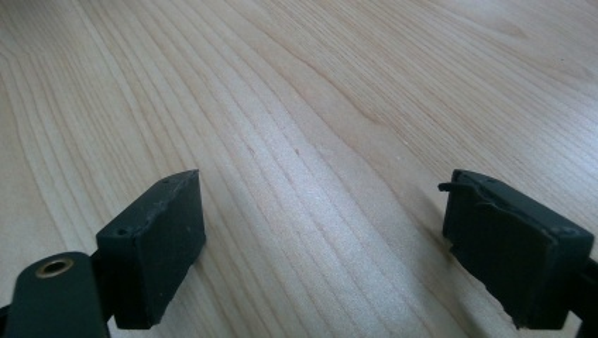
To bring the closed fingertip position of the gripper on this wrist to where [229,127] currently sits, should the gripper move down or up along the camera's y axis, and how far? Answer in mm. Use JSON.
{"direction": "up", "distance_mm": 23}

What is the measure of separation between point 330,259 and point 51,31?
173 mm

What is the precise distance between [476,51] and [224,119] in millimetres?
121

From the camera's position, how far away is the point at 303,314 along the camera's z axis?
0.296 ft

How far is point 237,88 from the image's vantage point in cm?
13.3

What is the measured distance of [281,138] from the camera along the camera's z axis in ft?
0.394

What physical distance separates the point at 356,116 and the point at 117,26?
128 mm

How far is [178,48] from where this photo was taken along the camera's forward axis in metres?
0.145

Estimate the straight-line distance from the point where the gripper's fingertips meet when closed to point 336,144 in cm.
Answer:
1.8

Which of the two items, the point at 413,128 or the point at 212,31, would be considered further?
the point at 212,31

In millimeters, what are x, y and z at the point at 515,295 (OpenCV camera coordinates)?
(48, 28, 67)

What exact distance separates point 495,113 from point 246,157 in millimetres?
104

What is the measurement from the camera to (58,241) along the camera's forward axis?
0.100 metres

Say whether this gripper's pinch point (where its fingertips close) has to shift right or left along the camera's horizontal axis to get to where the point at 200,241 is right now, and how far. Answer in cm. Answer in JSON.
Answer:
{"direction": "left", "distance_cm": 4.0}

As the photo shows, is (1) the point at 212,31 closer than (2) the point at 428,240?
No

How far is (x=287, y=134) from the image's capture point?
4.77 inches

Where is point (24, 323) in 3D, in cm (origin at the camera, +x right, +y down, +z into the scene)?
(-4.1, 2.3, 4.5)

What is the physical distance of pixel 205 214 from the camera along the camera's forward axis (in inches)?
4.14

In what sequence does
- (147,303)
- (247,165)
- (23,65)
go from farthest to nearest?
1. (23,65)
2. (247,165)
3. (147,303)

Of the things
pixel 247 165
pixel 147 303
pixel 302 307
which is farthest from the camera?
pixel 247 165

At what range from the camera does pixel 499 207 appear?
69mm

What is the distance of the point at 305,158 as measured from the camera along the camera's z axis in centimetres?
11.6

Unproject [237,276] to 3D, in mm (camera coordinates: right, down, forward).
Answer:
(-19, 34, 95)

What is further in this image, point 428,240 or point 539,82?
point 539,82

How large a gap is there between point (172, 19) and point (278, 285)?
141 mm

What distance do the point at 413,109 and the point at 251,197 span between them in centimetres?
7.6

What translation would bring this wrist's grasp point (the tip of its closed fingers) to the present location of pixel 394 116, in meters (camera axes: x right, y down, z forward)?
(0.030, -0.028, 0.013)
